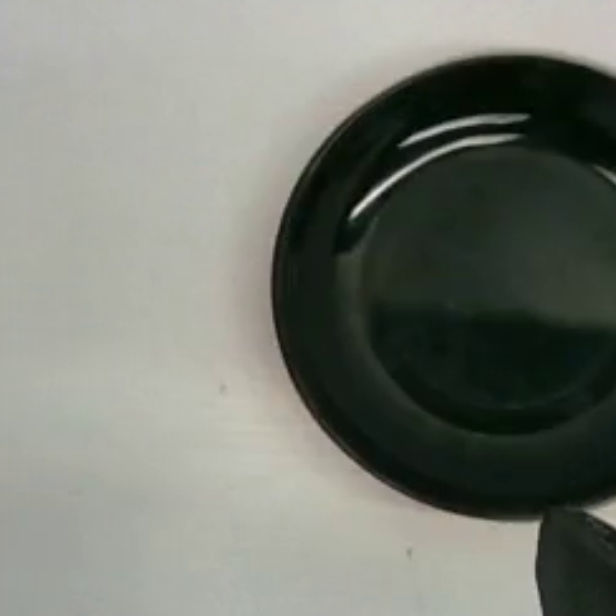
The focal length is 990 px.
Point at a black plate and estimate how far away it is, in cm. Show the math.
Position in the image: (513, 294)
Opposite edges: (512, 56), (512, 516)
Apparent size = 516 - 56 = 460 px
True size ≈ 14.8 cm
Depth = focal length × true size / apparent size = 990 × 14.8 / 460 = 31.9 cm
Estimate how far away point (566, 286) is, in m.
0.32
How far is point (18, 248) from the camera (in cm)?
35.3
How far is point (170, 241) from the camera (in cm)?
34.8
